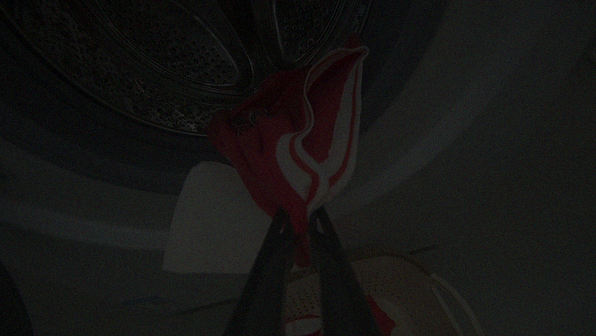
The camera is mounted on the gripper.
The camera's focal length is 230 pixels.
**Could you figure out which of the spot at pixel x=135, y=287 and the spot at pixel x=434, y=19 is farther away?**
The spot at pixel x=135, y=287

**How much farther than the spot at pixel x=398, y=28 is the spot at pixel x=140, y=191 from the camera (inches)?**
Around 2.4 inches

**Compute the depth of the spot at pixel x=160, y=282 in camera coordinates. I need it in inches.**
Around 11.6 inches

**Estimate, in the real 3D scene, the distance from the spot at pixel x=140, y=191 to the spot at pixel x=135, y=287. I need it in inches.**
Around 7.0 inches

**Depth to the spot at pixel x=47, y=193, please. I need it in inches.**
Around 7.1 inches

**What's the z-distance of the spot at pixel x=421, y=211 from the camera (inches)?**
Around 11.9 inches

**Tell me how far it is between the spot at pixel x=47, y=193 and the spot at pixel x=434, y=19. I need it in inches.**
Around 12.8 inches

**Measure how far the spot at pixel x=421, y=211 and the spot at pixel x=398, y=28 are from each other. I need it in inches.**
Around 9.5 inches

